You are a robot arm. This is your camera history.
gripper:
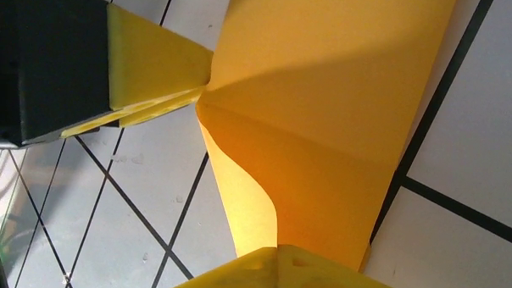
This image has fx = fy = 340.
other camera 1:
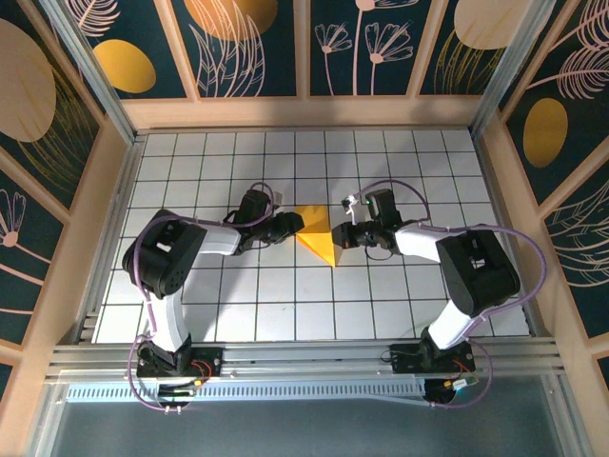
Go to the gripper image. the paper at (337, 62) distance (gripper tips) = 7.9 cm
